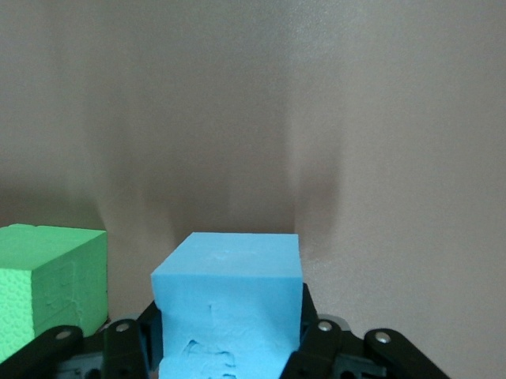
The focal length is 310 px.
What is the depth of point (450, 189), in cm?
17.2
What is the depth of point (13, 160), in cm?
18.5
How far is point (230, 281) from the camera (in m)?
0.120
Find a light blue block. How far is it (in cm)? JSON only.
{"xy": [227, 288], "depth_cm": 12.1}
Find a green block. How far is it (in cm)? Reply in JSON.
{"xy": [53, 268], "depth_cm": 14.3}
